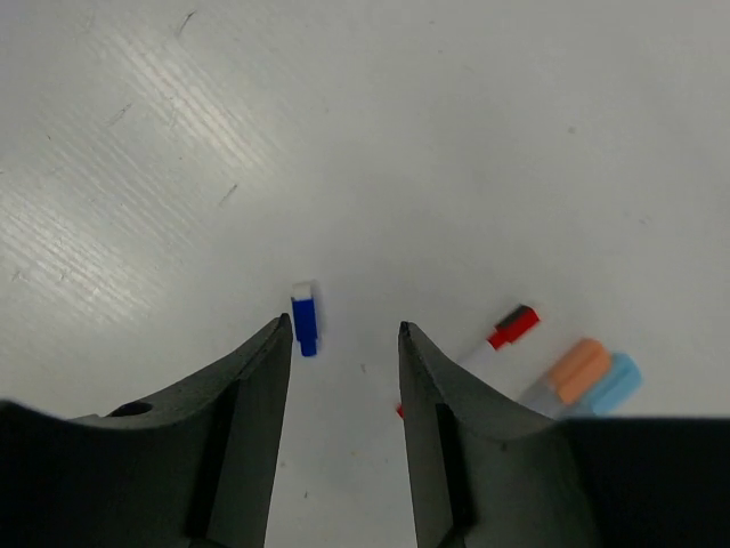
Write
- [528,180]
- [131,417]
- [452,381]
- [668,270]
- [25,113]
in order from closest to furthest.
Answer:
[131,417] < [452,381] < [25,113] < [528,180] < [668,270]

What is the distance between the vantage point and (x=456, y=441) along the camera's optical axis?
0.062 m

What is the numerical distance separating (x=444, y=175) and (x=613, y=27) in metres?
0.141

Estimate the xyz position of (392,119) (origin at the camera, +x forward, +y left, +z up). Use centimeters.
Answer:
(25.1, -1.7, 8.9)

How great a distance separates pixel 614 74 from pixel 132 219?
0.296 metres

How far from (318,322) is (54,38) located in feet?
0.631

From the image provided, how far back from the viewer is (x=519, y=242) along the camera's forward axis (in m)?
0.279

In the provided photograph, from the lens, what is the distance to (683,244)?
306 millimetres

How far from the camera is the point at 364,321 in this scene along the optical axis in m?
0.266

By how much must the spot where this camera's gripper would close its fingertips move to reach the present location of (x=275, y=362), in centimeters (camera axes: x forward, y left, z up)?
(-3.0, 1.8, -0.5)

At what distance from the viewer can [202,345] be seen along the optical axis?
0.248 meters

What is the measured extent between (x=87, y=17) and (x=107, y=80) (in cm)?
2.9

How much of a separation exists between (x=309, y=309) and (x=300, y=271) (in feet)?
0.076

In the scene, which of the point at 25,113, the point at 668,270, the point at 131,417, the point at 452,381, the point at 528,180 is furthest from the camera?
the point at 668,270

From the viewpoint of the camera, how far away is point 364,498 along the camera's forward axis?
0.934 ft

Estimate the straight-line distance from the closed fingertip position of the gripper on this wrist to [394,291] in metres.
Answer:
0.120

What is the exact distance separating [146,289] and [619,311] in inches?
11.78

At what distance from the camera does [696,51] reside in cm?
28.5

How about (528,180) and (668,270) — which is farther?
(668,270)

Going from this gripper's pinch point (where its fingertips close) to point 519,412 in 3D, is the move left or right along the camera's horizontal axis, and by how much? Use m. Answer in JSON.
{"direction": "right", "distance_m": 0.033}

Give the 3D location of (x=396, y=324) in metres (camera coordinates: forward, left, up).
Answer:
(0.270, -0.020, -0.029)

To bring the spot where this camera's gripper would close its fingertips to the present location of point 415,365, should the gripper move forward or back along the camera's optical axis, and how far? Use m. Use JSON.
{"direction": "back", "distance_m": 0.043}

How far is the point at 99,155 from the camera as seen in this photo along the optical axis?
8.78 inches

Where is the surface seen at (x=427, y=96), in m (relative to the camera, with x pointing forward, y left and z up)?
(0.253, -0.036, 0.102)

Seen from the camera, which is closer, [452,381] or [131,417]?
[131,417]

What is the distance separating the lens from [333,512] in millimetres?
282

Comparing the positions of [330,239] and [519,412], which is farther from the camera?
[330,239]
